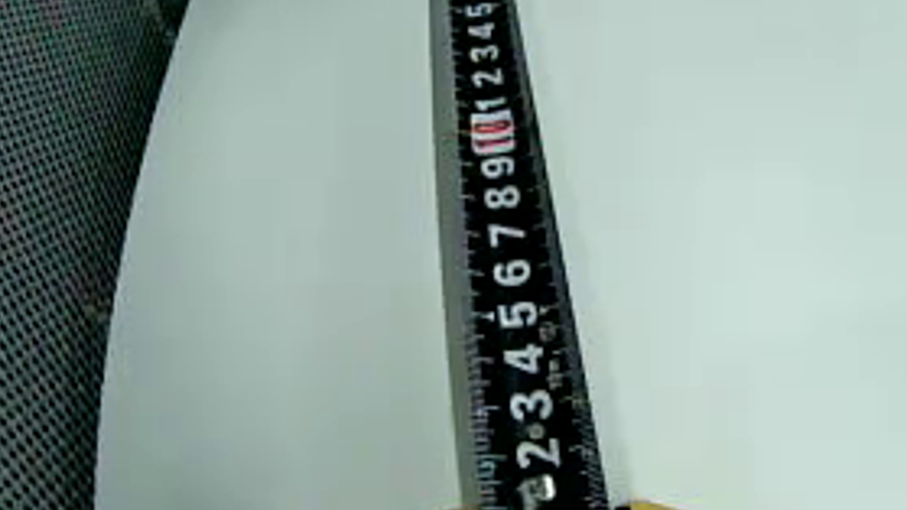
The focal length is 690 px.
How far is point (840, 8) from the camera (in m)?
0.20
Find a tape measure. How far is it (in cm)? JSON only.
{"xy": [541, 498], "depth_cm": 11.5}
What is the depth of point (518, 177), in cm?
16.4
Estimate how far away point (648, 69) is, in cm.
18.6
